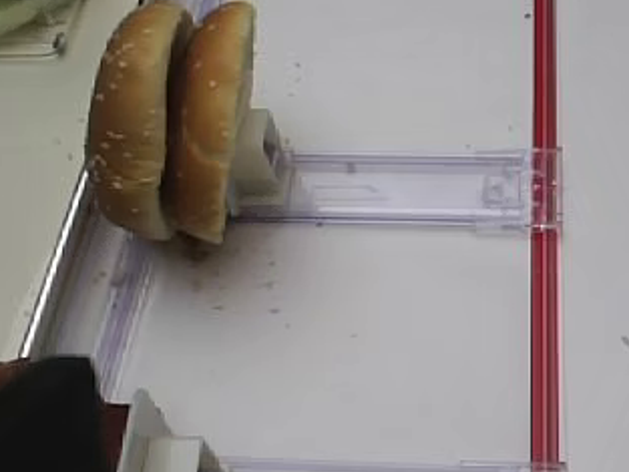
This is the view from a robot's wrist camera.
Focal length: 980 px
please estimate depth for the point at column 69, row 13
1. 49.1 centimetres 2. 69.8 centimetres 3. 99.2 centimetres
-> 1. 49.1 centimetres
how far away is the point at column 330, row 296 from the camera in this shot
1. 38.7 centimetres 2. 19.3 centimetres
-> 1. 38.7 centimetres
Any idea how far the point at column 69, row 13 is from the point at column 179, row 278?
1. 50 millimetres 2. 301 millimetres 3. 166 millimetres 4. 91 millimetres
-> 3. 166 millimetres
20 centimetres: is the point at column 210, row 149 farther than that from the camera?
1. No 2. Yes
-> 2. Yes
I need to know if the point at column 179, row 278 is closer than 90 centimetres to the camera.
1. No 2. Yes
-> 2. Yes
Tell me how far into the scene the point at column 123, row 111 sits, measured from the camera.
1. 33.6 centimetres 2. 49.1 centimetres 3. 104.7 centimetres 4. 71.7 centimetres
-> 1. 33.6 centimetres
